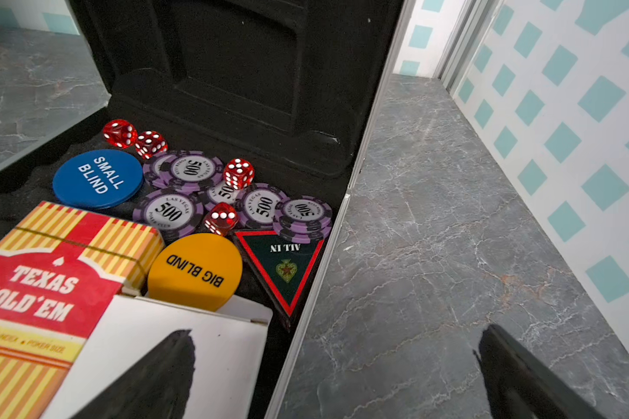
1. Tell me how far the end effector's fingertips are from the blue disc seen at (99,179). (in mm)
194 mm
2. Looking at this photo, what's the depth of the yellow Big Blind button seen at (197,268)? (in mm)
166 mm
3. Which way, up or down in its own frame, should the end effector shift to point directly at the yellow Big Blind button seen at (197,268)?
down
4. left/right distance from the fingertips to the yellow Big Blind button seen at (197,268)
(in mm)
left: 79 mm
